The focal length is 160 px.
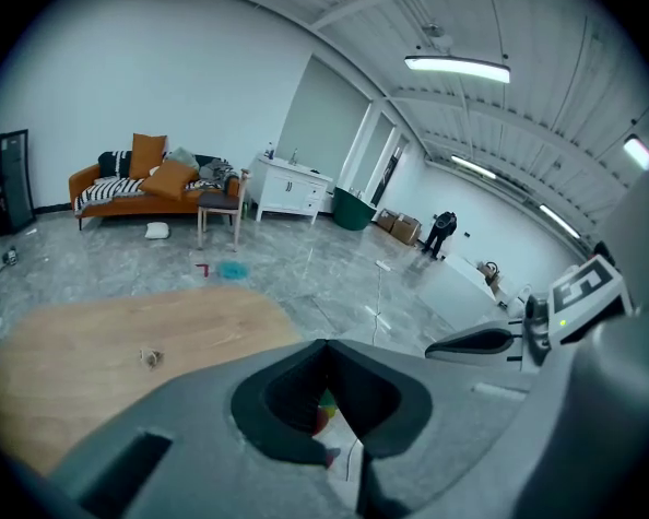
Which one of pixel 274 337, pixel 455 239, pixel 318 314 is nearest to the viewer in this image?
pixel 274 337

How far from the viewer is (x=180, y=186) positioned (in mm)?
1099

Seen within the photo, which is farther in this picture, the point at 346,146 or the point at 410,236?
the point at 410,236

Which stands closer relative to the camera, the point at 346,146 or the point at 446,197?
the point at 346,146

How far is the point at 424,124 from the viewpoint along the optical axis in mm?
2857

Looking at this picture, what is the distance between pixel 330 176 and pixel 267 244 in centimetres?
207.2

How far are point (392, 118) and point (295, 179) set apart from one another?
2928 millimetres

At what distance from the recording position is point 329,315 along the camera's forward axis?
3.840 feet

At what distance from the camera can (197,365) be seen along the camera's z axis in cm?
28.4

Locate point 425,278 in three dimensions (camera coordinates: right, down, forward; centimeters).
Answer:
(170.9, 31.8, 253.6)

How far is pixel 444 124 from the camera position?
2404mm

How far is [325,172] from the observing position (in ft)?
9.33

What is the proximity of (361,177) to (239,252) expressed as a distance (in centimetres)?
323.2

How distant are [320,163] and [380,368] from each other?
10.259 ft

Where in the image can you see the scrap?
(148, 358)

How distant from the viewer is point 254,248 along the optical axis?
4.961 ft

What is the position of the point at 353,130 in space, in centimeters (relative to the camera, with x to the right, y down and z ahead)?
(54.2, -243.0, 261.8)

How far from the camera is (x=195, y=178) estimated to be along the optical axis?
1.38m
